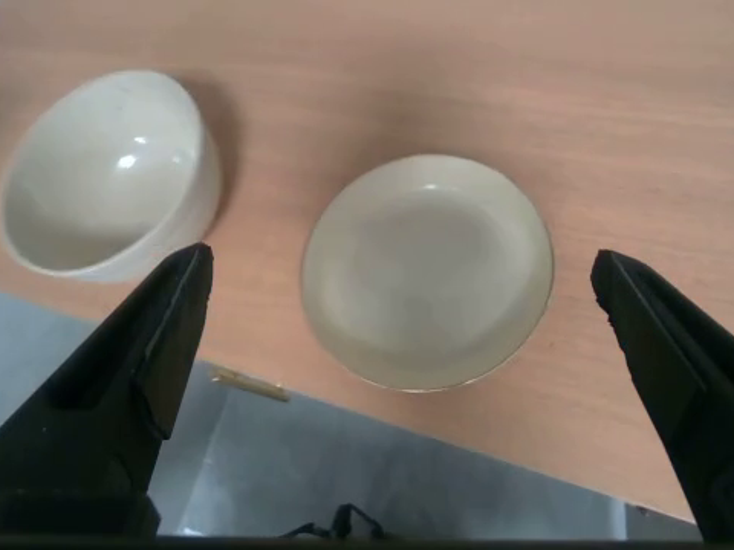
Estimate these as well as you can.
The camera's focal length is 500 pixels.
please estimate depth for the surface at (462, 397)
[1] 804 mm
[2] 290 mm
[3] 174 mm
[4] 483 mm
2
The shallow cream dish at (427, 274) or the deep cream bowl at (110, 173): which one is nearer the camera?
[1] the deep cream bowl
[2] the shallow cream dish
2
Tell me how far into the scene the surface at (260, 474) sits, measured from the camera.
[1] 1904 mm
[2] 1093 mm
2
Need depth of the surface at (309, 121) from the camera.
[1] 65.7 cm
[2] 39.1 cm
2
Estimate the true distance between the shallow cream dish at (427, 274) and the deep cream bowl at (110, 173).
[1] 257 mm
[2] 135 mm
1
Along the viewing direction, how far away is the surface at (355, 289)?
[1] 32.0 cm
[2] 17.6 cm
1
